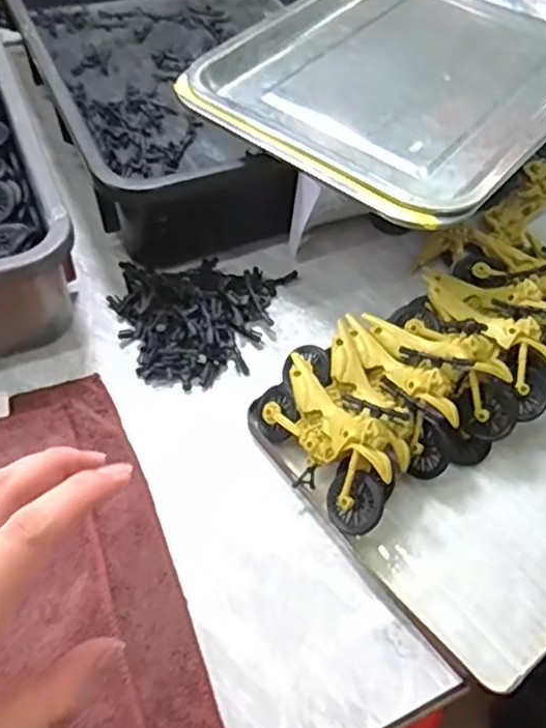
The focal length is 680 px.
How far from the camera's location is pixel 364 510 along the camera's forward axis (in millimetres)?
412

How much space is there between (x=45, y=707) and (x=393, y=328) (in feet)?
1.035

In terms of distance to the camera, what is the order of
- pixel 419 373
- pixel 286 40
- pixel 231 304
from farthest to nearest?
pixel 286 40
pixel 231 304
pixel 419 373

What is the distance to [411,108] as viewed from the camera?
537 millimetres

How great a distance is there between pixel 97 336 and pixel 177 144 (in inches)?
9.59

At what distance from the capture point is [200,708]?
36.9 centimetres

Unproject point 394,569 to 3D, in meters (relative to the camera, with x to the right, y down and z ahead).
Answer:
(0.074, 0.125, 0.416)

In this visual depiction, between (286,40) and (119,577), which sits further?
(286,40)

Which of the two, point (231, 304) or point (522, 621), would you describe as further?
point (231, 304)

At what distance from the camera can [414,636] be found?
1.301 ft

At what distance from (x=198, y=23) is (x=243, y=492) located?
0.649 meters

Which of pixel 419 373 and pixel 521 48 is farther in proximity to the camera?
pixel 521 48

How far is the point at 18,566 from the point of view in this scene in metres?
0.224

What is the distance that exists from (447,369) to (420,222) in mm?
101

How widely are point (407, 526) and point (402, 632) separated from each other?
0.063 m

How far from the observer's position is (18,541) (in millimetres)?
225

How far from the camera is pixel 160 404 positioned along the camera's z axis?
0.490 meters

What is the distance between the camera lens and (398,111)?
0.535 metres

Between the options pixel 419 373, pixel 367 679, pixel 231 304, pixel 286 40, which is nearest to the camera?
pixel 367 679

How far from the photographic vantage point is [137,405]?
486 mm

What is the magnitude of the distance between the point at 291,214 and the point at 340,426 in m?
0.222

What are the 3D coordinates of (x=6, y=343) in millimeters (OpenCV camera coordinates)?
(-197, -16, 511)

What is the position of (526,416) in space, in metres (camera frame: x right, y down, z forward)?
(0.172, 0.036, 0.451)
